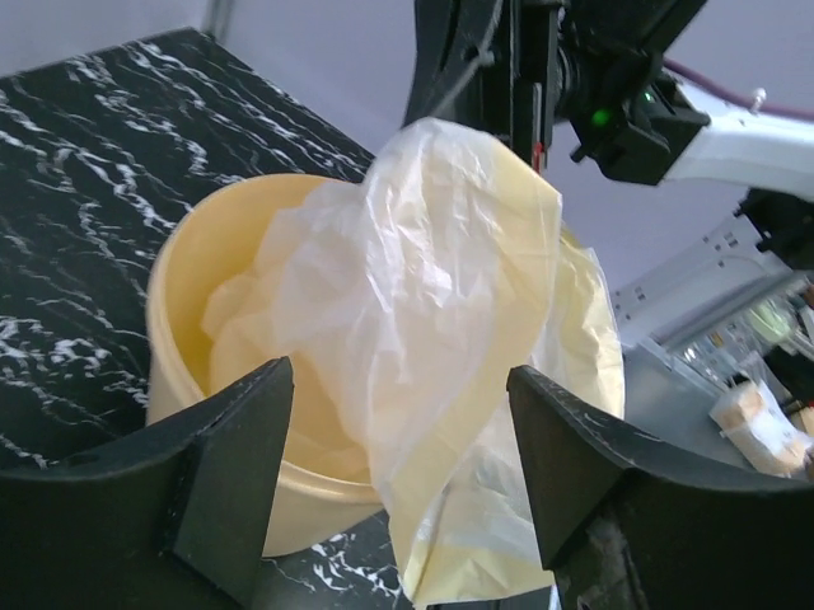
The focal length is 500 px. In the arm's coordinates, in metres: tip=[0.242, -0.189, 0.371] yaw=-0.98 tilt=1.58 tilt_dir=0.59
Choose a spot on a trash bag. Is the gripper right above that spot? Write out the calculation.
Trash bag: pixel (427, 278)
Going straight down, the gripper lands at: (209, 597)
Gap right in the image ≈ 0.018 m
Gap up in the image ≈ 0.063 m
Image right, in the arm's axes = (cos(yaw), sin(yaw)) = (cos(-0.98), sin(-0.98)) = (0.557, -0.830)
Image up, in the arm's axes = (-sin(yaw), cos(yaw)) = (0.830, 0.557)
Move = gap right × image right + gap up × image up = 0.018 × (0.557, -0.830) + 0.063 × (0.830, 0.557) = (0.062, 0.020) m
Goal = tip + move = (0.242, -0.189) + (0.062, 0.020) = (0.304, -0.169) m
Length of the move = √(0.062² + 0.020²) = 0.065 m
Lined up (within 0.02 m)? 0.065 ≥ 0.02, so no
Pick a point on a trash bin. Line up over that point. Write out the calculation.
Trash bin: pixel (210, 248)
Going straight down, the gripper lands at: (209, 597)
Gap right in the image ≈ -0.075 m
Gap up in the image ≈ 0.159 m
Image right, in the arm's axes = (cos(yaw), sin(yaw)) = (cos(-0.98), sin(-0.98)) = (0.557, -0.830)
Image up, in the arm's axes = (-sin(yaw), cos(yaw)) = (0.830, 0.557)
Move = gap right × image right + gap up × image up = -0.075 × (0.557, -0.830) + 0.159 × (0.830, 0.557) = (0.090, 0.151) m
Goal = tip + move = (0.242, -0.189) + (0.090, 0.151) = (0.332, -0.038) m
Length of the move = √(0.090² + 0.151²) = 0.176 m
Lined up before moving (within 0.02 m)? 0.176 ≥ 0.02, so no
